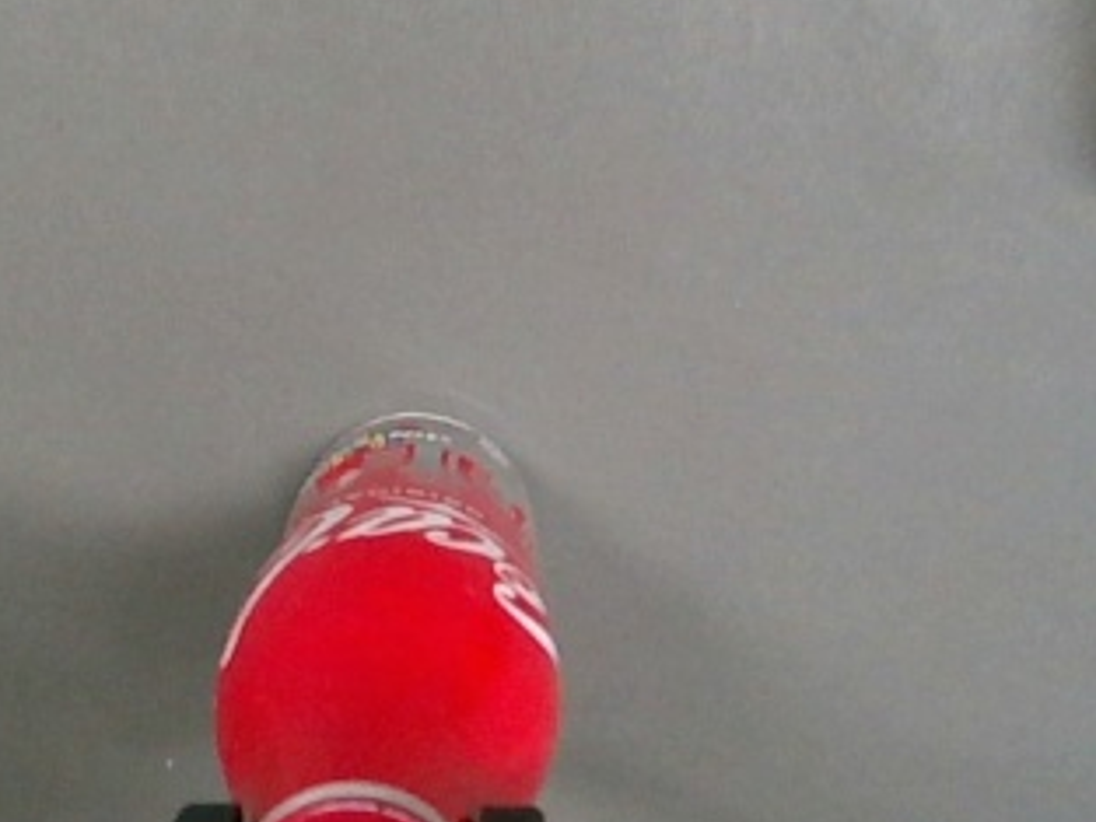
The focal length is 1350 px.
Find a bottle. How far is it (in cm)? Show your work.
Pixel: (390, 655)
Opposite edges: (227, 771), (545, 778)
Span in the image = sqrt((545 - 227)^2 + (778 - 771)^2) = 318 px
True span: about 4.1 cm
Distance from the camera = focal length * true span / span in the image = 1350 * 4.1 / 318 = 17.4 cm
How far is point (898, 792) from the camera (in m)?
0.32
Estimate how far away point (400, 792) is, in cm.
14.2
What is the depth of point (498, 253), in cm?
29.5
